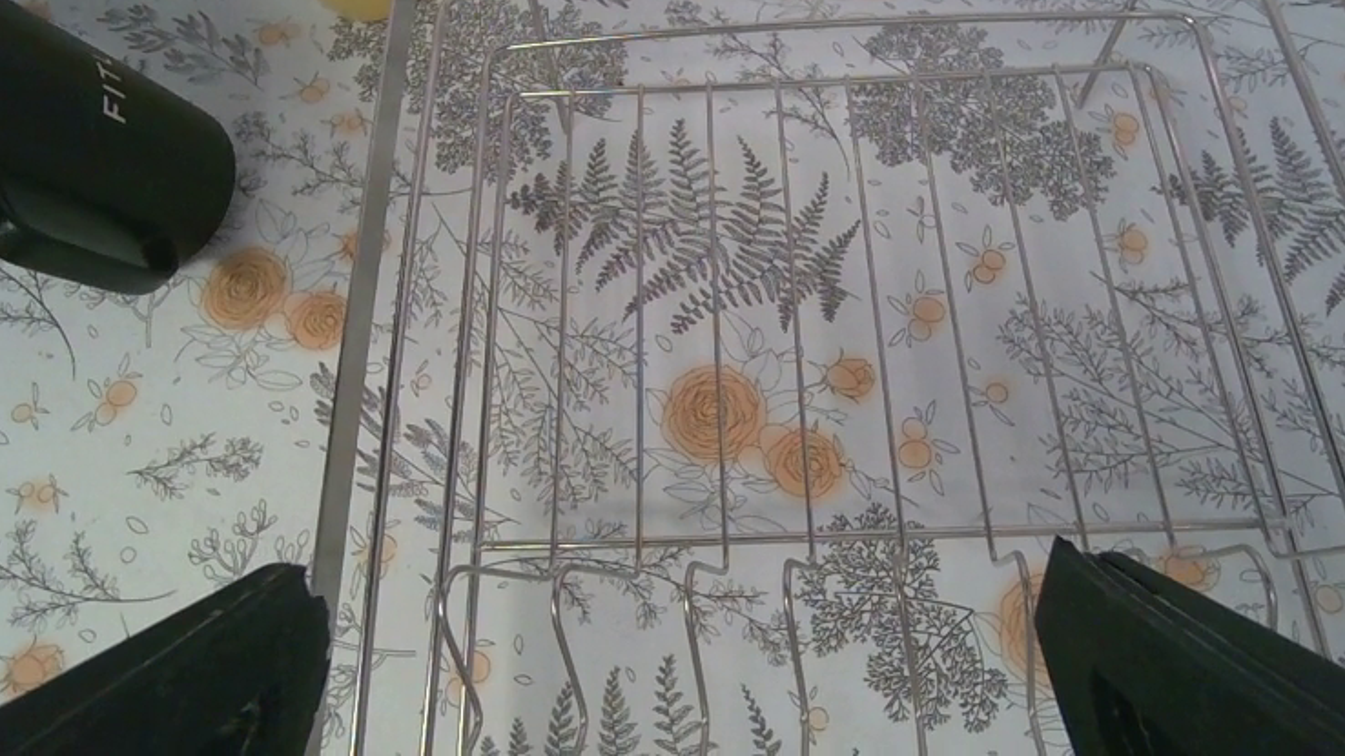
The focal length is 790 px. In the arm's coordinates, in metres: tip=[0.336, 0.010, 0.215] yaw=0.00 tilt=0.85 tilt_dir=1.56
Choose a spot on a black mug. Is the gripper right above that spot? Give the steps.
Black mug: pixel (68, 163)
Where the gripper would land: (700, 643)
Gap right in the picture ≈ -0.221 m
Gap up in the picture ≈ 0.154 m
Picture right, in the arm's axes = (cos(yaw), sin(yaw)) = (cos(0.00), sin(0.00)) = (1.000, 0.000)
Picture up, in the arm's axes = (-sin(yaw), cos(yaw)) = (0.000, 1.000)
Move = gap right × picture right + gap up × picture up = -0.221 × (1.000, 0.000) + 0.154 × (0.000, 1.000) = (-0.221, 0.154) m
Goal = tip + move = (0.336, 0.010) + (-0.221, 0.154) = (0.115, 0.164) m
Length of the move = √((-0.221)² + 0.154²) = 0.269 m
Lined up (within 0.02 m)? 0.269 ≥ 0.02, so no
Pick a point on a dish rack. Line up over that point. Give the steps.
Dish rack: pixel (890, 323)
Where the gripper would land: (700, 643)
Gap right in the picture ≈ 0.080 m
Gap up in the picture ≈ 0.123 m
Picture right, in the arm's axes = (cos(yaw), sin(yaw)) = (cos(0.00), sin(0.00)) = (1.000, 0.000)
Picture up, in the arm's axes = (-sin(yaw), cos(yaw)) = (0.000, 1.000)
Move = gap right × picture right + gap up × picture up = 0.080 × (1.000, 0.000) + 0.123 × (0.000, 1.000) = (0.080, 0.123) m
Goal = tip + move = (0.336, 0.010) + (0.080, 0.123) = (0.416, 0.133) m
Length of the move = √(0.080² + 0.123²) = 0.147 m
Lined up already (within 0.02 m)? 0.147 ≥ 0.02, so no
